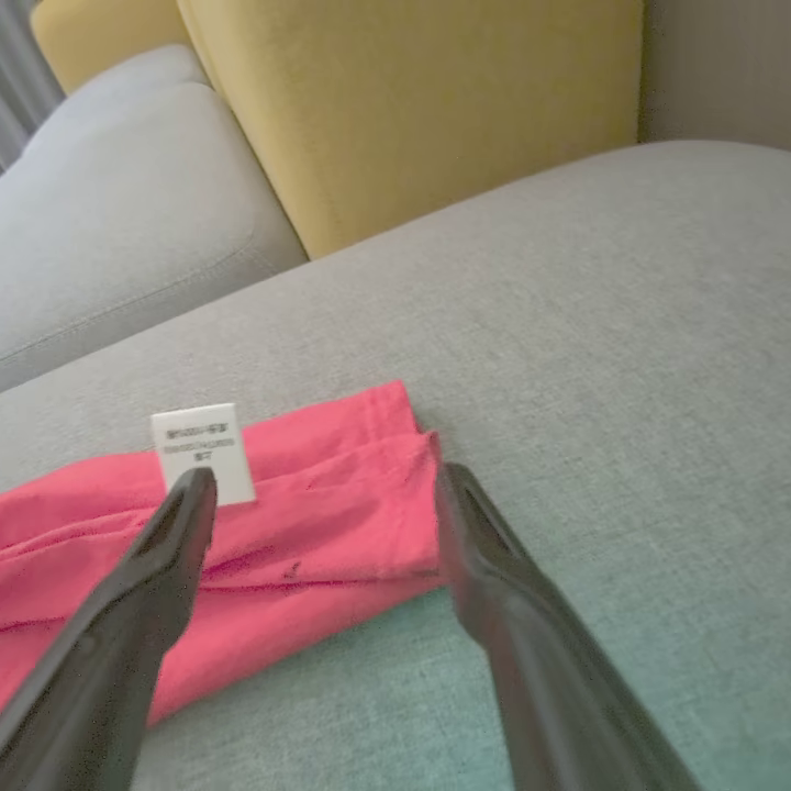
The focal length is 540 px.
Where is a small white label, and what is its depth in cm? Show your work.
Pixel: (197, 432)
Edge pixels: (162, 467), (243, 448)
Size in pixels = √((243 - 162)² + (467 - 448)²) = 83 px
Physical size ≈ 2.5 cm
Depth = focal length · physical size / size in pixels = 540 · 2.5 / 83 = 16.3 cm
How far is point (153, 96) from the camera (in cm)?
120.5
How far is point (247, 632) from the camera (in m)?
0.151
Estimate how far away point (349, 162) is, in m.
0.431
